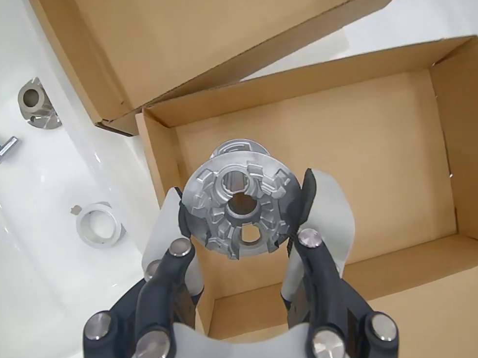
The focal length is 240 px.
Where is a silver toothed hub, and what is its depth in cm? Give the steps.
Pixel: (240, 187)
Edges: (200, 166), (284, 240)
Apparent size = √((284 − 200)² + (240 − 166)²) = 112 px
Actual size ≈ 5.2 cm
Distance from the camera = focal length × actual size / apparent size = 240 × 5.2 / 112 = 11.1 cm
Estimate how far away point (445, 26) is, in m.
0.255
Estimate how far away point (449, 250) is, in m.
0.231
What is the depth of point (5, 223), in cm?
25.8
